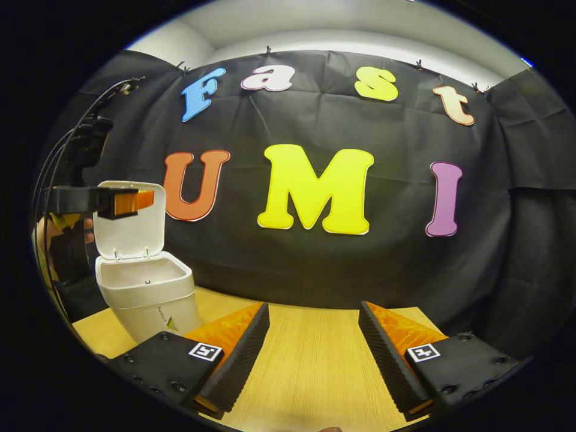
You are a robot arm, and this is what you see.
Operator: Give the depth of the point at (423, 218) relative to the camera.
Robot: 51.7 cm
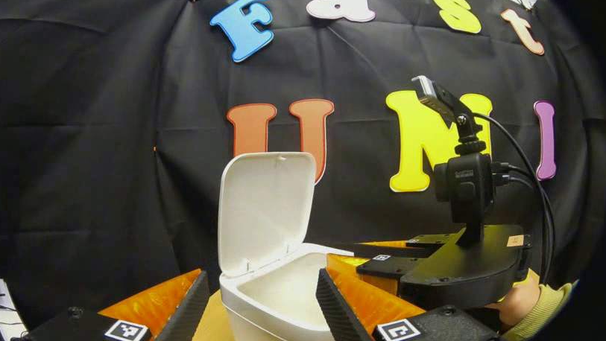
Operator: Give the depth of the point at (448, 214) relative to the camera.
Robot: 57.6 cm
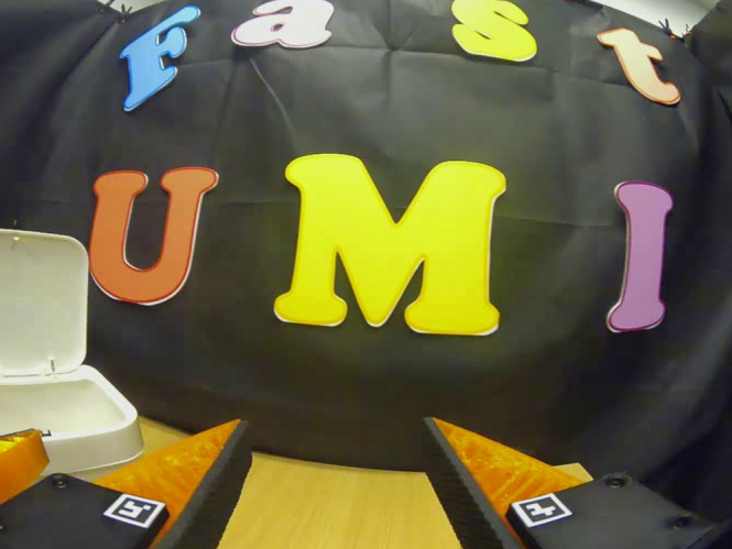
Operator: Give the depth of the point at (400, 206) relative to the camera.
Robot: 53.6 cm
